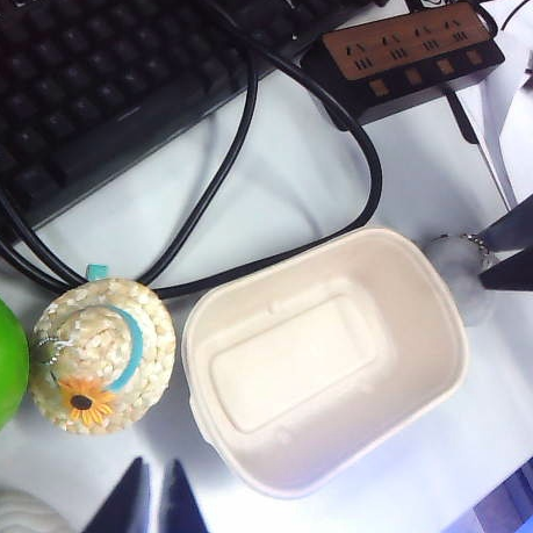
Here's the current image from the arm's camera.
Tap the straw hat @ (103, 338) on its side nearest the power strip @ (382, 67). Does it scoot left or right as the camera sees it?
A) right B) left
B
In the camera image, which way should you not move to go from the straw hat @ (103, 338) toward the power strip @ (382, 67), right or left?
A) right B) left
B
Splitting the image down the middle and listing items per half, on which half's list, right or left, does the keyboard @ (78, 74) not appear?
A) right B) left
A
